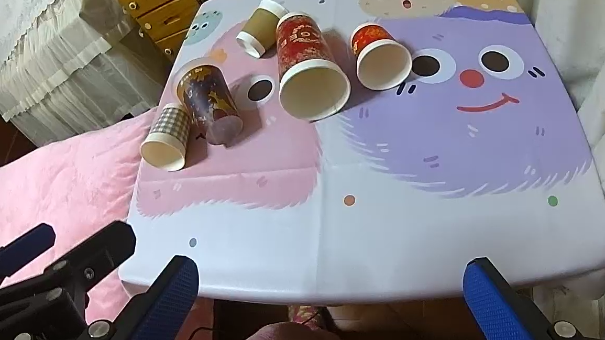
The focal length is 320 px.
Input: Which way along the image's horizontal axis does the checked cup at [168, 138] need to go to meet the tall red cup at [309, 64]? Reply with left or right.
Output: Right
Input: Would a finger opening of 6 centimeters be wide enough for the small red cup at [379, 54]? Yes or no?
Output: No
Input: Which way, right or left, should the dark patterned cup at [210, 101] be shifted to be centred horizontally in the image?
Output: Right
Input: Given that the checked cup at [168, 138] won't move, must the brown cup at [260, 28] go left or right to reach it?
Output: Left
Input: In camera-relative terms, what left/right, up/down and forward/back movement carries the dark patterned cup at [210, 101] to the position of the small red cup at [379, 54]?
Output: 22.5 centimeters to the right; 4.8 centimeters up; 3.6 centimeters back
